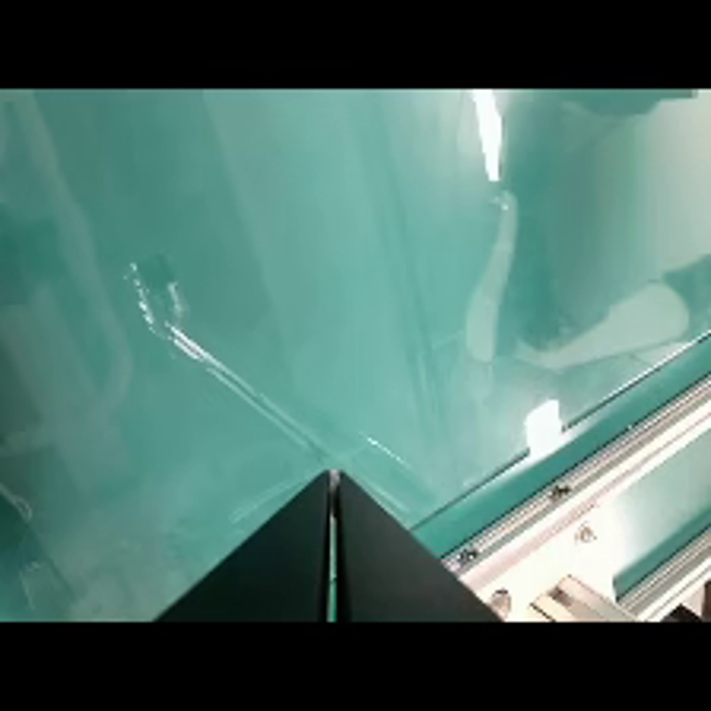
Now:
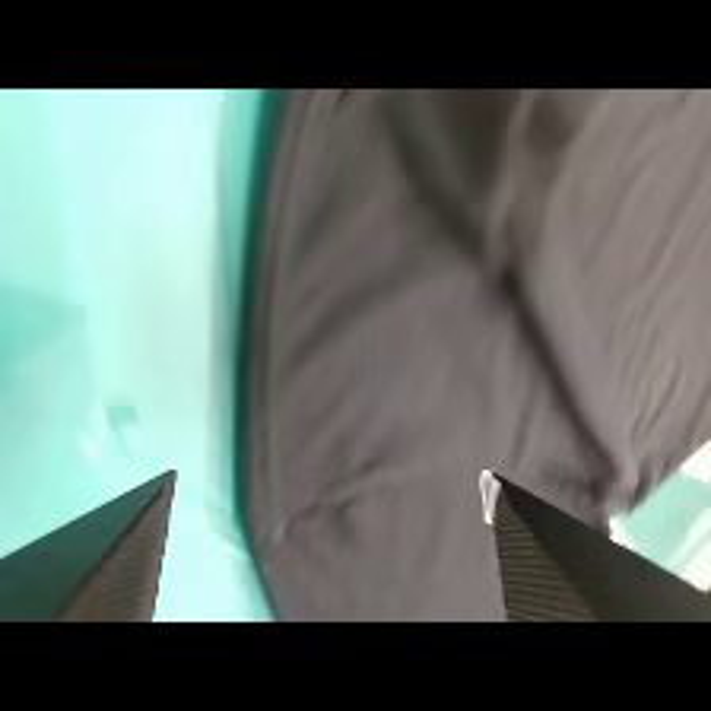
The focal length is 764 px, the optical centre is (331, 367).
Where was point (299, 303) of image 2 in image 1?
out of view
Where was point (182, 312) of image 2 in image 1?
out of view
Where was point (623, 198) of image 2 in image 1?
out of view
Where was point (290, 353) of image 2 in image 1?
out of view
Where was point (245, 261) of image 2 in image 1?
out of view
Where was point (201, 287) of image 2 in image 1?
out of view
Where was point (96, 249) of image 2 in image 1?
out of view
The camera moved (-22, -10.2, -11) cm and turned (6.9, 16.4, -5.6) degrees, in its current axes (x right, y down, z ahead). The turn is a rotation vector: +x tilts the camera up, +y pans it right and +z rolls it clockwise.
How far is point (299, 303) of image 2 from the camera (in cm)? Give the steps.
In image 1: out of view, so can't triangulate
Estimated depth: about 25.1 cm
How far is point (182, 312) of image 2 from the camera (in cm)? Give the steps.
In image 1: out of view, so can't triangulate
Estimated depth: about 22.2 cm
